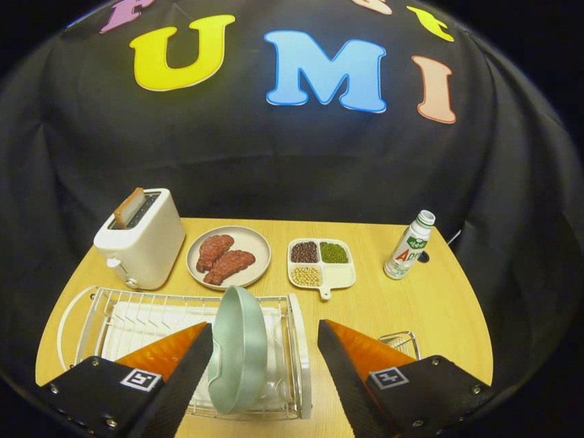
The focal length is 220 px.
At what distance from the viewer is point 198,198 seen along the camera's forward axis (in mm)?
648

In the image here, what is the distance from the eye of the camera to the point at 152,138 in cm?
49.3

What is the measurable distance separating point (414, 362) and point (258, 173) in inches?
24.21

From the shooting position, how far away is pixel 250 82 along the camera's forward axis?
1.463ft

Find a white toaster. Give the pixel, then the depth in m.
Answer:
[141, 245], 0.342 m

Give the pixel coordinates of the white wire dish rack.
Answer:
(134, 317)

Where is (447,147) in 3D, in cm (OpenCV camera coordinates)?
(52.8, -28.6, 58.0)

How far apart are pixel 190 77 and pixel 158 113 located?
0.14 m

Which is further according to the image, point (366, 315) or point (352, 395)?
point (366, 315)

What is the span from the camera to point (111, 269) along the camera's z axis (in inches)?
16.80

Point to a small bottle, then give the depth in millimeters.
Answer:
(408, 245), 408 millimeters

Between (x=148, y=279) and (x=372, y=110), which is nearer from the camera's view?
(x=148, y=279)

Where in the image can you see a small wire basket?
[400, 341]

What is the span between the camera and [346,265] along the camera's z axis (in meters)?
0.48

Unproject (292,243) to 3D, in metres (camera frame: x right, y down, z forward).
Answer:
(0.001, 0.068, 0.536)

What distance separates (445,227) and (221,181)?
892 millimetres

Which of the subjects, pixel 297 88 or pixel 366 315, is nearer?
pixel 366 315

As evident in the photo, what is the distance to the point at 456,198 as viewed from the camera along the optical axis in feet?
2.29

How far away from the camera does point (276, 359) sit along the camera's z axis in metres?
0.30

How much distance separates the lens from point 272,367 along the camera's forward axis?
290mm

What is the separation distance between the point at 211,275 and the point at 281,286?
15.2cm

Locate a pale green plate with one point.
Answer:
[238, 351]

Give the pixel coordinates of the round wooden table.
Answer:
[440, 310]
